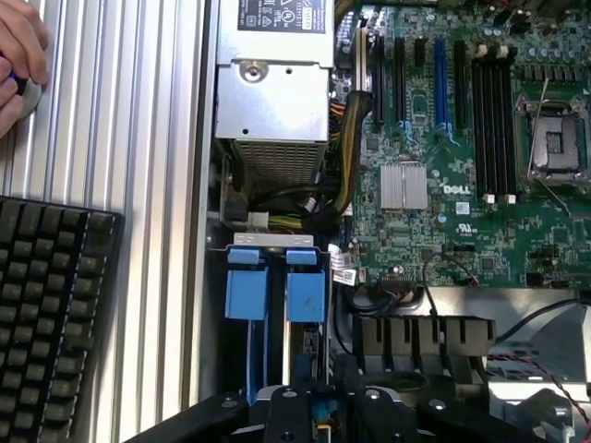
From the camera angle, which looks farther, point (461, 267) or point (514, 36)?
point (514, 36)

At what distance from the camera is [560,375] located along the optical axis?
0.27 metres

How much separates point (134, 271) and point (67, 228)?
2.76 inches

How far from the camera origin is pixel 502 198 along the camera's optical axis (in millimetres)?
327

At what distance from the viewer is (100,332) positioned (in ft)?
1.09

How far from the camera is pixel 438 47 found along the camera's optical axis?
36.0 centimetres

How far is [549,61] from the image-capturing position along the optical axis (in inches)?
14.36

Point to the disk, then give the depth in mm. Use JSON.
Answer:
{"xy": [306, 298], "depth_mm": 197}

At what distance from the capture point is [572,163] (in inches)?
13.79

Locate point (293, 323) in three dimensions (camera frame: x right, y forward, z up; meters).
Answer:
(-0.001, 0.201, -0.054)

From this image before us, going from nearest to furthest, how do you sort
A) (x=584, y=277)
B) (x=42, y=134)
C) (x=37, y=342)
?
(x=37, y=342), (x=584, y=277), (x=42, y=134)

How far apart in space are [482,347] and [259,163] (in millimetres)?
203

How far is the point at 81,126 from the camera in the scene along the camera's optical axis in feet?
1.20

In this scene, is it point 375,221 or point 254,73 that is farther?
point 375,221

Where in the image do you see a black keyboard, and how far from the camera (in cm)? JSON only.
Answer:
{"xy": [46, 323], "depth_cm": 30.7}

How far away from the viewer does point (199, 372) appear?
0.18 meters

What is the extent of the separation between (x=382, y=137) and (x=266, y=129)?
0.606 ft

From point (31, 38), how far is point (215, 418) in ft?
1.32

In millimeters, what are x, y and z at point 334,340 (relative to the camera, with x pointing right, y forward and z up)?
(36, 331, -104)
